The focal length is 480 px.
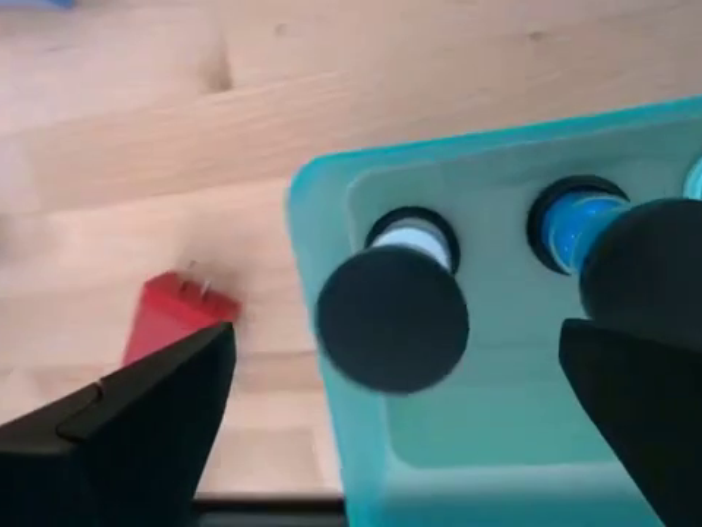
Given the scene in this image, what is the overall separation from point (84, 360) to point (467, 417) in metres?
0.232

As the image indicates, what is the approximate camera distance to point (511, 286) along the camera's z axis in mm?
234

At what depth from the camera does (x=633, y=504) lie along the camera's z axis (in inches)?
9.65

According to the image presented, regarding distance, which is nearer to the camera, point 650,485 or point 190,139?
point 650,485

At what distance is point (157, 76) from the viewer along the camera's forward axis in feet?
0.798

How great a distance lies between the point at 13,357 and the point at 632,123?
374mm

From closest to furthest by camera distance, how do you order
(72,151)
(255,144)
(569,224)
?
(569,224)
(255,144)
(72,151)

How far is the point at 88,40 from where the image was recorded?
9.67 inches

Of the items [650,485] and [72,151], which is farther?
[72,151]

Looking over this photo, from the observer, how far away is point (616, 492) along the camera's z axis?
0.248m

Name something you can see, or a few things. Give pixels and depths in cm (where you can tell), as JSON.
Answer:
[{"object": "green tray", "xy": [328, 371]}, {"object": "dark cylinders", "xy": [391, 316], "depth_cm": 14.1}]

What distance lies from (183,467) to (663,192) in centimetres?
22.4

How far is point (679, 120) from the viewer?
20.4 centimetres

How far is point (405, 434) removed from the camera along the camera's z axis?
10.41 inches

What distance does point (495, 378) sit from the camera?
24.7cm

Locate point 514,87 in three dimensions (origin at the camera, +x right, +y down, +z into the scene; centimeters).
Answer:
(7.4, -8.0, 21.3)

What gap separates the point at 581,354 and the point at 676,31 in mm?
176

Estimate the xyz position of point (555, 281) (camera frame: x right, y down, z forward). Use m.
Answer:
(0.100, 0.009, 0.230)
